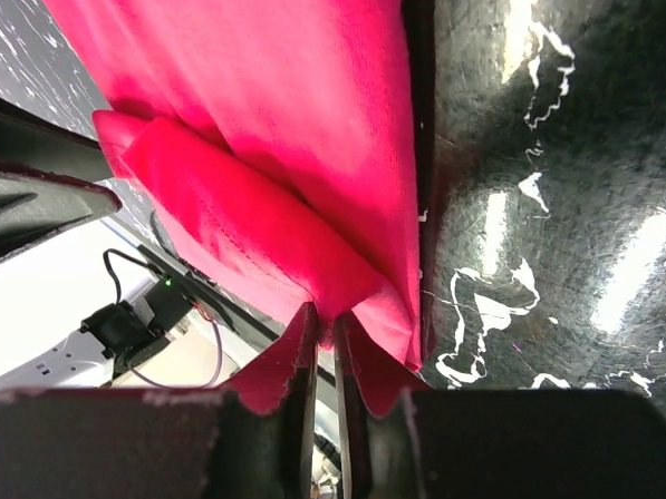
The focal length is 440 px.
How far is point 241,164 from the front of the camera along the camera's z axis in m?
0.168

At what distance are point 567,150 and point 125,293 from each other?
70.7 cm

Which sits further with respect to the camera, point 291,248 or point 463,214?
point 291,248

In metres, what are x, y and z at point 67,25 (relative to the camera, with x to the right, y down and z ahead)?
(-0.117, -0.099, 0.190)

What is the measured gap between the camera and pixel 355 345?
0.339 feet

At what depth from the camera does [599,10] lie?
0.226ft

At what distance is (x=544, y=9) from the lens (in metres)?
0.074

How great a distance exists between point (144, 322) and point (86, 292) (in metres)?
0.376

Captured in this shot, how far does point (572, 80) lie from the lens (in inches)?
3.12

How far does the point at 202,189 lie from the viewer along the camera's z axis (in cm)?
16.5

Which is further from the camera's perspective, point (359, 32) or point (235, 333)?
point (235, 333)

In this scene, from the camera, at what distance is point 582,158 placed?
89mm

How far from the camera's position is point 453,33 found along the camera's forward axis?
0.288 feet

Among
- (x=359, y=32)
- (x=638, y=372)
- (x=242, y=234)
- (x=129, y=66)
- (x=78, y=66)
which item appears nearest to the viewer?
(x=359, y=32)

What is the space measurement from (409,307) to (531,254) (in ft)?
0.201

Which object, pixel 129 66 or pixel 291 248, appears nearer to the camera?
pixel 291 248

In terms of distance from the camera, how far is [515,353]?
0.162 m

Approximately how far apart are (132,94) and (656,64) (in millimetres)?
199

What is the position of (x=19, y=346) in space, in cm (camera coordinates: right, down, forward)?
(-58.4, 18.2, 79.9)

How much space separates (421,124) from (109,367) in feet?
1.804

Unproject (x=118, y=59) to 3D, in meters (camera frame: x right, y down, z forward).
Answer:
(-0.090, -0.080, 0.182)

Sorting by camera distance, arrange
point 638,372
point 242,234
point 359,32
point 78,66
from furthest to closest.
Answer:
point 78,66 → point 242,234 → point 638,372 → point 359,32

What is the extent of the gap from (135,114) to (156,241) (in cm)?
35.8
